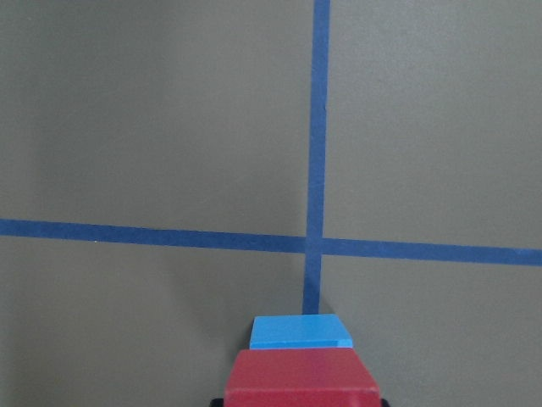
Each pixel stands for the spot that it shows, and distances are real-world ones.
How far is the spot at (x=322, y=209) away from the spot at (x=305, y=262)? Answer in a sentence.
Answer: The vector from the spot at (x=322, y=209) to the spot at (x=305, y=262) has a length of 34 mm.
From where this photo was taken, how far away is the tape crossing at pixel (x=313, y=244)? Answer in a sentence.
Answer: From the lens, the tape crossing at pixel (x=313, y=244) is about 239 mm away.
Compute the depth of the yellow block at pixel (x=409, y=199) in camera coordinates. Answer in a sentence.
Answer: I can't tell, because I don't see any yellow block.
